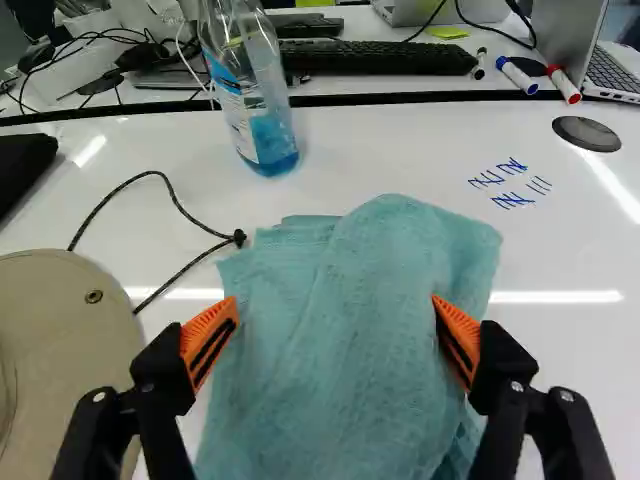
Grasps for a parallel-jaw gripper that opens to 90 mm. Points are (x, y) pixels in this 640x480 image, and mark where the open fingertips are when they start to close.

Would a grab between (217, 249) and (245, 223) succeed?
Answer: No

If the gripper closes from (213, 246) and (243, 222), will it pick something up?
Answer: No

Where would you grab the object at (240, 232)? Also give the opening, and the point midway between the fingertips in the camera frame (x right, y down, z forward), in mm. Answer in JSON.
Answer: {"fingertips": [[167, 213], [193, 195]], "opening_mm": 32, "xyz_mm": [-158, -49, 256]}

